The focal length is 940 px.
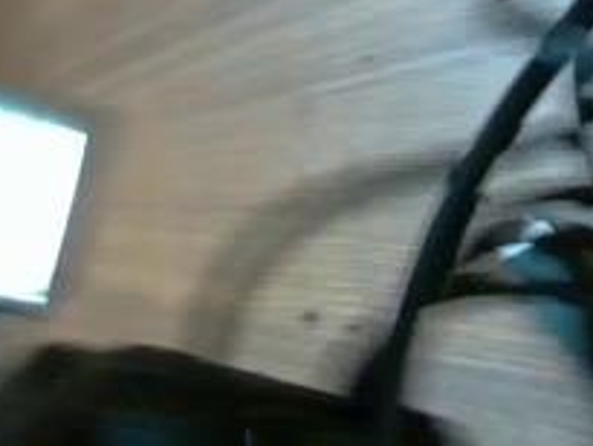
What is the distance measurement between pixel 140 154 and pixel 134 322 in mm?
97

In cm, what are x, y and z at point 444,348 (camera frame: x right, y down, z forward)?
(5.2, 4.4, 34.0)

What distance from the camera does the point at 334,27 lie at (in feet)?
1.26

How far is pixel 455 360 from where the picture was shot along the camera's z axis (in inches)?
13.19

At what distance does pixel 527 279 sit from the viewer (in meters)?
0.31

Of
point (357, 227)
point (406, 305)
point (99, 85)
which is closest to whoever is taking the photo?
point (406, 305)

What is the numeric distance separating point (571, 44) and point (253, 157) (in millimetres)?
183

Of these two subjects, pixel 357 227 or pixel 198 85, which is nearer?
pixel 357 227

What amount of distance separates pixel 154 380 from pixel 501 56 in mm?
178

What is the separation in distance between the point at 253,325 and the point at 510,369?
0.16 m

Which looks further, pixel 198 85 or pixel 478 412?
pixel 198 85

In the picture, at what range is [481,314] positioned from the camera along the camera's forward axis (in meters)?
0.33

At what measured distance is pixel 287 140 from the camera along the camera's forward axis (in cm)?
41.2

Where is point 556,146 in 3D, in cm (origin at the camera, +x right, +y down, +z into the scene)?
(8.1, -2.4, 29.5)

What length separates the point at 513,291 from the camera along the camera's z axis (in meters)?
0.31

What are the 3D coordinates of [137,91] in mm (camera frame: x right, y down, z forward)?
(-91, -76, 532)

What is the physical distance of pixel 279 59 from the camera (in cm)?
41.7

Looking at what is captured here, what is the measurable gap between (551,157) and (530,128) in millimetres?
12

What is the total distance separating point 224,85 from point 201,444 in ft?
0.99

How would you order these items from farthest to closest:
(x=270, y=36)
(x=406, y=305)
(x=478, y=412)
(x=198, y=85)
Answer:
(x=198, y=85)
(x=270, y=36)
(x=406, y=305)
(x=478, y=412)

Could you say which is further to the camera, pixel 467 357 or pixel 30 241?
pixel 467 357

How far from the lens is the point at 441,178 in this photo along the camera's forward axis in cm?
33.8

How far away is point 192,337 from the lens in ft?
1.60
